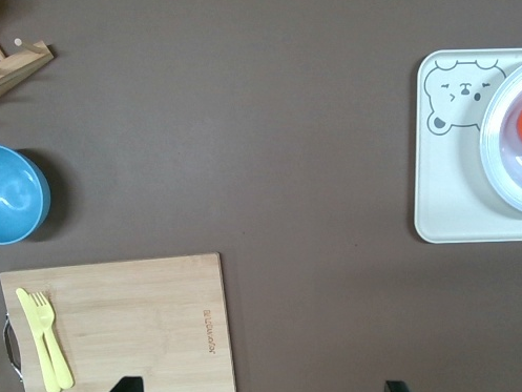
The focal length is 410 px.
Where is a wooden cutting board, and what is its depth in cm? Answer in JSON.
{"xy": [147, 318], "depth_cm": 61.4}
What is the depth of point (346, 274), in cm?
61.4
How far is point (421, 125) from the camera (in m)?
0.574
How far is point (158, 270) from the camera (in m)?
0.602
